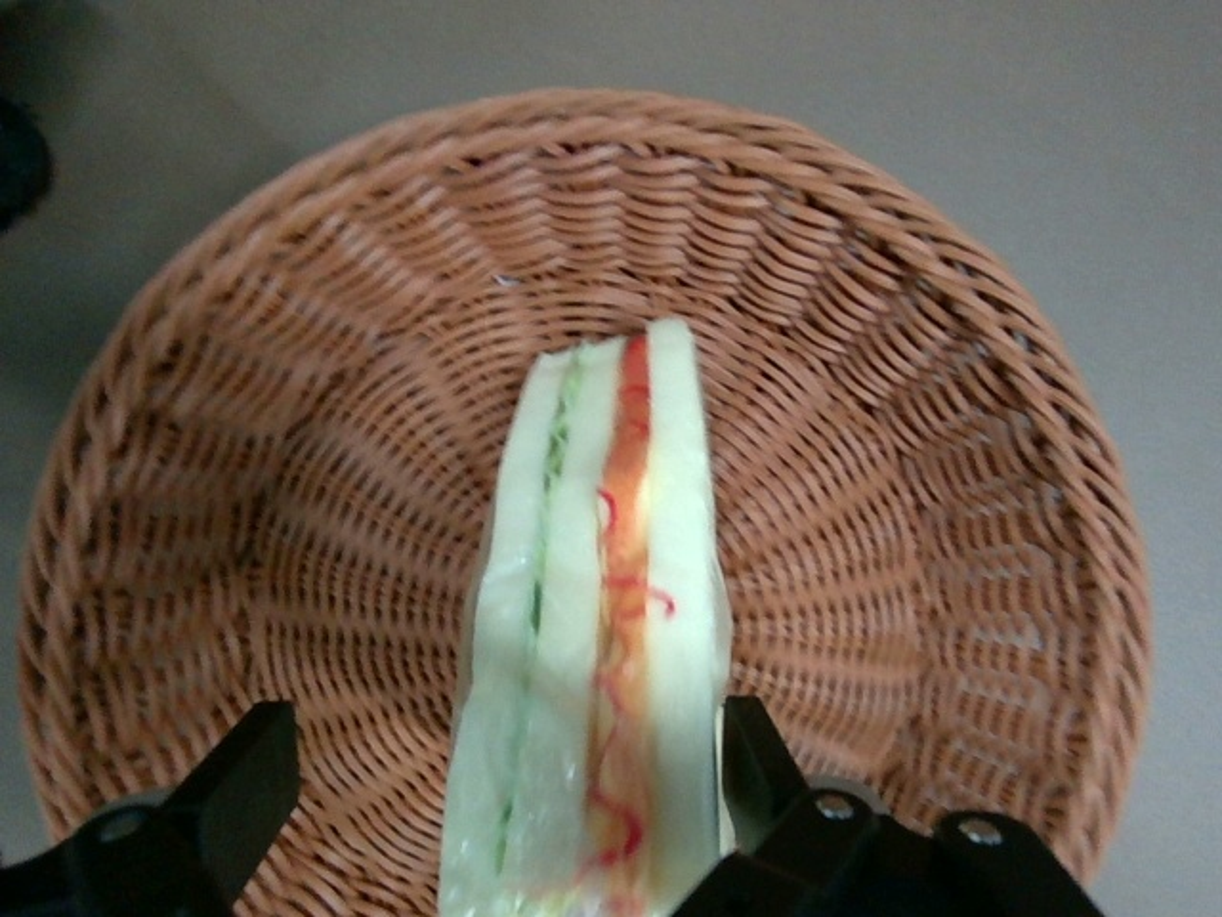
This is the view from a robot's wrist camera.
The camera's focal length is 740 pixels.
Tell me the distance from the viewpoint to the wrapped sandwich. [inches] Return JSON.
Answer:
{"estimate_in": 6.6}
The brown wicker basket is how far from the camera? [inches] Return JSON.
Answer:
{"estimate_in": 9.0}
